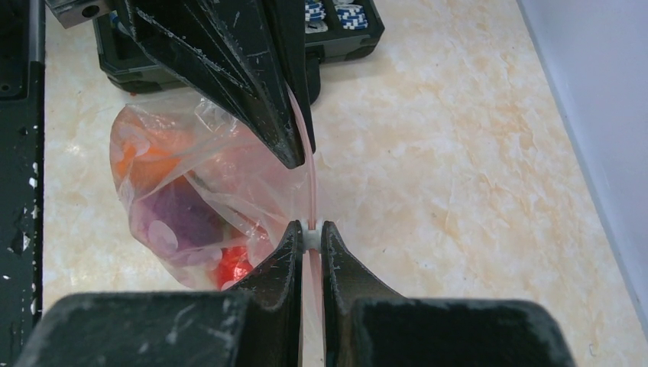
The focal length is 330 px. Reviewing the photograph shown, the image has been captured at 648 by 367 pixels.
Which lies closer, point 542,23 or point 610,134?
point 610,134

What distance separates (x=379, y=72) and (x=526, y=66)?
0.846 feet

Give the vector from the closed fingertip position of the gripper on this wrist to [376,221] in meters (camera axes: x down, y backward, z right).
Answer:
(0.024, -0.261, 0.068)

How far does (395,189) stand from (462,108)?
170 millimetres

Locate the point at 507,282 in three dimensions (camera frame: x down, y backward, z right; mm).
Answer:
(125, -424, 236)

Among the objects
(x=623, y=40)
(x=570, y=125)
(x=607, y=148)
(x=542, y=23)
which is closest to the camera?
(x=623, y=40)

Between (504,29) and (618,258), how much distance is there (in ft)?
1.283

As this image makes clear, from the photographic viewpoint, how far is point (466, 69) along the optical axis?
50.3 centimetres

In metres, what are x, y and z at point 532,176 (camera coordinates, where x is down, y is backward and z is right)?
(-0.014, -0.476, 0.302)

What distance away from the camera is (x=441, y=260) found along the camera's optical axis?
0.414 metres

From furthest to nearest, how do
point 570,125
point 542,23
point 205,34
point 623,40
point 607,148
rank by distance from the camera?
point 542,23 → point 570,125 → point 607,148 → point 623,40 → point 205,34

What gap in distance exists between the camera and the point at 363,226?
0.405 metres

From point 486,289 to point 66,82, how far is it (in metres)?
0.565

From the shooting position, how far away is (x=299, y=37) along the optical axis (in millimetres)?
113

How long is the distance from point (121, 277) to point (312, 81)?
12.12 inches

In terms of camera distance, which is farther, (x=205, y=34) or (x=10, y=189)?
(x=10, y=189)

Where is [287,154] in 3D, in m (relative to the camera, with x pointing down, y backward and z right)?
(-0.013, -0.137, -0.015)

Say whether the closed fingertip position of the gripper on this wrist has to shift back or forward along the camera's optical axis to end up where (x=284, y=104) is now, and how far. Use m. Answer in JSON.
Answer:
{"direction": "back", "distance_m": 0.029}

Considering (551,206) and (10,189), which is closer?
(10,189)

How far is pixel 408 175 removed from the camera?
0.435 metres

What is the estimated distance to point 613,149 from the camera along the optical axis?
0.483 m

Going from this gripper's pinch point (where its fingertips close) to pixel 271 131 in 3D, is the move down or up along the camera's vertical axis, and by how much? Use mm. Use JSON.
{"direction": "up", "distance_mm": 42}

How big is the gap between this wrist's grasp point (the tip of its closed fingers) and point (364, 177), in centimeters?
28.0

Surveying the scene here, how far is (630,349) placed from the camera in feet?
1.424

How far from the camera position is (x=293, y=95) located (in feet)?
0.400

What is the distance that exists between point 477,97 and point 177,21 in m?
0.478

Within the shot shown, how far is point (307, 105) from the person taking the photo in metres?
0.129
